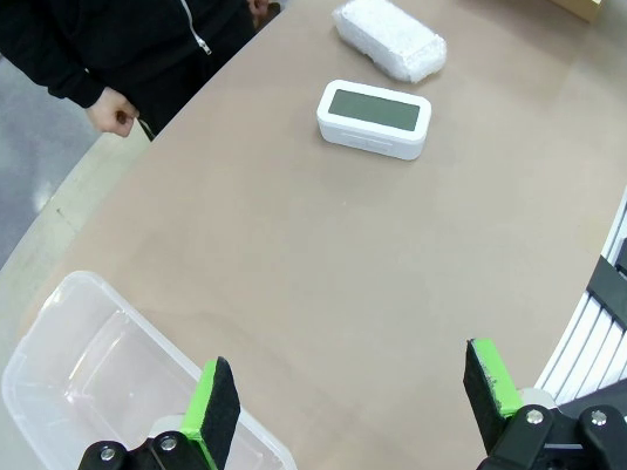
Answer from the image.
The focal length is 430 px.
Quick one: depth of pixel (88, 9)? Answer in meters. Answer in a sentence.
From the viewpoint of this photo, pixel (88, 9) is 0.506 m away.
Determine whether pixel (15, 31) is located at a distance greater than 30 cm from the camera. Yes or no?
yes
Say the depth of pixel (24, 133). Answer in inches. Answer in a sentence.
In this image, the depth of pixel (24, 133) is roughly 71.4 in.
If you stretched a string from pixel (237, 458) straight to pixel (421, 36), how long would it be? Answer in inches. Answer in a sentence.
The estimated distance from pixel (421, 36) to pixel (237, 458) is 22.9 in.
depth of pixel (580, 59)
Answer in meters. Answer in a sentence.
The distance between the lens and pixel (580, 59) is 0.549 m.
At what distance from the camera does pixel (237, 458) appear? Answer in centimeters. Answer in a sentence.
Relative to the camera, pixel (237, 458) sits at a depth of 43.1 cm.
